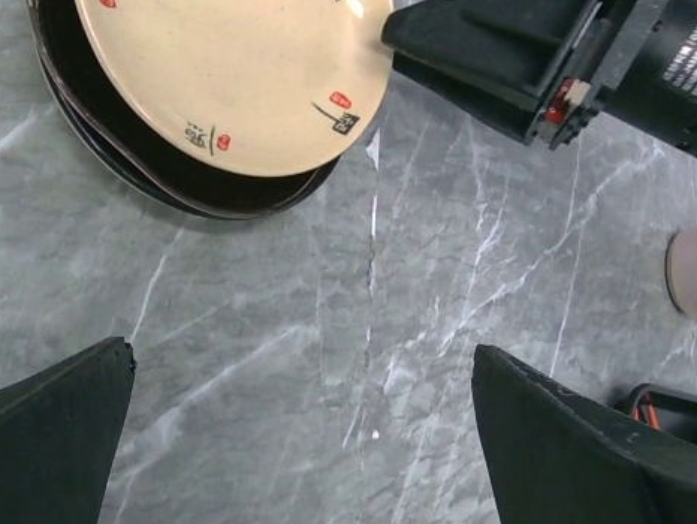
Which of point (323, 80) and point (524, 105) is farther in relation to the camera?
point (323, 80)

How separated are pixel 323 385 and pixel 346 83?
0.505 feet

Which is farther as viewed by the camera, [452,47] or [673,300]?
[673,300]

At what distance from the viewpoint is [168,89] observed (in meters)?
0.238

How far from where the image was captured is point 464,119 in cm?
39.5

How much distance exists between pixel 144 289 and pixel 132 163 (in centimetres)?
5.8

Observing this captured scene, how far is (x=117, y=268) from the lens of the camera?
0.244 metres

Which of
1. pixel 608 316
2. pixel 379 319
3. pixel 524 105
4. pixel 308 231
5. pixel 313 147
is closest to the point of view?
pixel 524 105

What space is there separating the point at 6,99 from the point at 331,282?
170mm

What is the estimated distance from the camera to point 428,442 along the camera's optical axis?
1.143ft

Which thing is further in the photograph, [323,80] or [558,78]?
[323,80]

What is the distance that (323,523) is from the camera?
0.975 ft

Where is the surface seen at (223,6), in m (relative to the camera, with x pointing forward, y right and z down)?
(0.258, -0.055, -0.112)

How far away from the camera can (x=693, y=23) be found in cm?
24.1

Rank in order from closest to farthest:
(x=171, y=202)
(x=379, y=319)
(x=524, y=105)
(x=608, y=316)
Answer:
(x=171, y=202)
(x=524, y=105)
(x=379, y=319)
(x=608, y=316)

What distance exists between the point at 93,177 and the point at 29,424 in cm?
16.9

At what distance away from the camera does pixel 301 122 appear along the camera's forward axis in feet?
0.915

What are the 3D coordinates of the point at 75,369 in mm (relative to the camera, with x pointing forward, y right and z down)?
(115, -55, 22)

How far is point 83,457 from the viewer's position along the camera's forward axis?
115 millimetres

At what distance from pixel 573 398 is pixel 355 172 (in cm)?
24.1

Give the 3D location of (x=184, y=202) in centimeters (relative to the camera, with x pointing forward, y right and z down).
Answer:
(23.1, -6.5, -2.3)

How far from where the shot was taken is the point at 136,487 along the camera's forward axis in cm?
24.0

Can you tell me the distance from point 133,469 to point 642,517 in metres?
0.220
